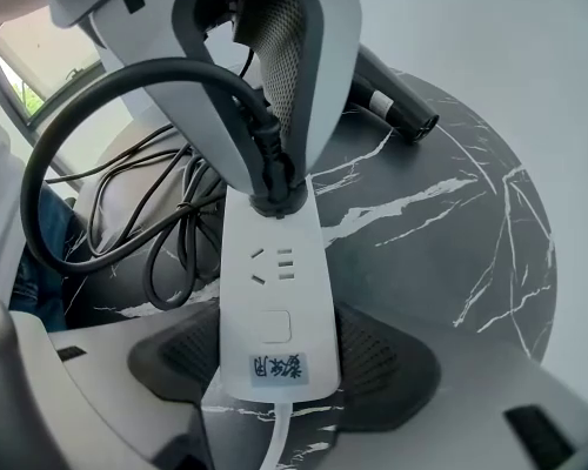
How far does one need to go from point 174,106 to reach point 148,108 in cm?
40.3

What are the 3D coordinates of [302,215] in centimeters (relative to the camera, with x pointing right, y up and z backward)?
(0.5, 1.1, -10.1)

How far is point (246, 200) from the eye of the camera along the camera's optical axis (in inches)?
3.82

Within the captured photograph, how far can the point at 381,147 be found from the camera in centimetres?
16.9

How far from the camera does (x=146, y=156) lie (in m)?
0.171

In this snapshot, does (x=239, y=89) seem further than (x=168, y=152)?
No

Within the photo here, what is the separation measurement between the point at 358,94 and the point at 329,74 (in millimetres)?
160

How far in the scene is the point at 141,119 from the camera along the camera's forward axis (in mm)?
236

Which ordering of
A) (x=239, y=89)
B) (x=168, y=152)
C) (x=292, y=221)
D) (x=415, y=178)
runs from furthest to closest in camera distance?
1. (x=168, y=152)
2. (x=415, y=178)
3. (x=292, y=221)
4. (x=239, y=89)

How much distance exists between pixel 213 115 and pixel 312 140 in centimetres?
4.8

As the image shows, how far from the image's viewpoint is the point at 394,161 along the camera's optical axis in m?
0.160

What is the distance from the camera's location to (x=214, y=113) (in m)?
0.060

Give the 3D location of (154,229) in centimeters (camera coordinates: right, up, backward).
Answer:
(-8.5, 0.1, -9.1)

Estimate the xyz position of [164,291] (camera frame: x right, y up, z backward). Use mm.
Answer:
(-94, -44, -110)

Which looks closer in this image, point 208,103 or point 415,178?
point 208,103

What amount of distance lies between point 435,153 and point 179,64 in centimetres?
25.1

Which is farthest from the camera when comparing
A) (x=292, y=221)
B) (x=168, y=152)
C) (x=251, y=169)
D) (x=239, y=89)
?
(x=168, y=152)

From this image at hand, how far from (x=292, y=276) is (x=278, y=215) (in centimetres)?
4.2

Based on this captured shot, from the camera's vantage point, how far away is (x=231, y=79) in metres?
0.050

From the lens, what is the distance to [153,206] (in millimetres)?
143

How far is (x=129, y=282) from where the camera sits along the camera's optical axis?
0.111 m

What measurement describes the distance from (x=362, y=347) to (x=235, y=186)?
0.091 m

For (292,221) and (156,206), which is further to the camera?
(156,206)
